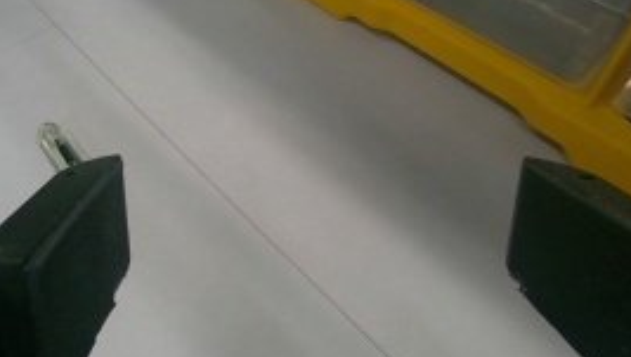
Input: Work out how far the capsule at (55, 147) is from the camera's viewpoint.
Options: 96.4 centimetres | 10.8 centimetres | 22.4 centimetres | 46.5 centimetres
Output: 22.4 centimetres
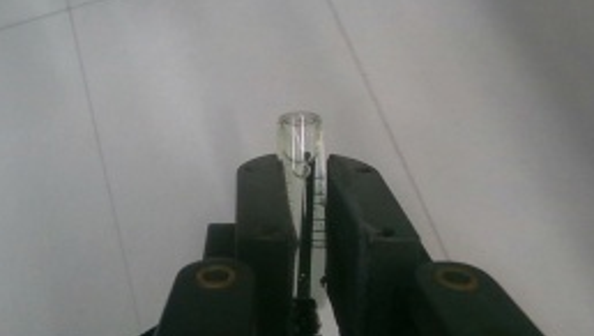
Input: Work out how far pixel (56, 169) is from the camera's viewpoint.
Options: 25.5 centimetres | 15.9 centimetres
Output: 15.9 centimetres
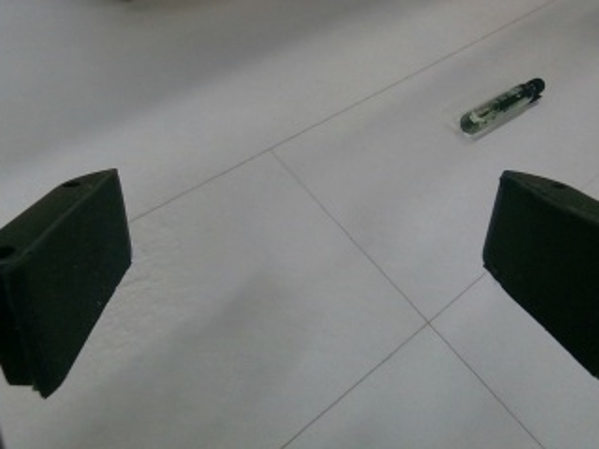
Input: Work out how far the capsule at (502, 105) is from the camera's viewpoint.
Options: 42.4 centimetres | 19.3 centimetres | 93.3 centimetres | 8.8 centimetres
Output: 19.3 centimetres
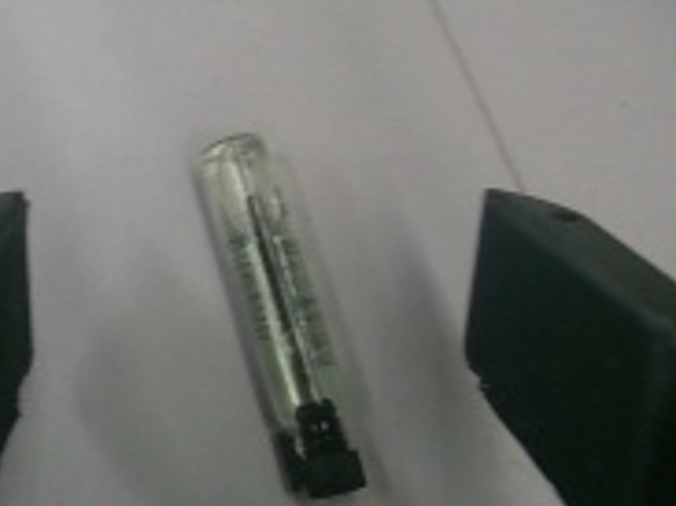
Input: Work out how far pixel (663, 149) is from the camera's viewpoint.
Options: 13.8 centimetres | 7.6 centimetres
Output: 13.8 centimetres
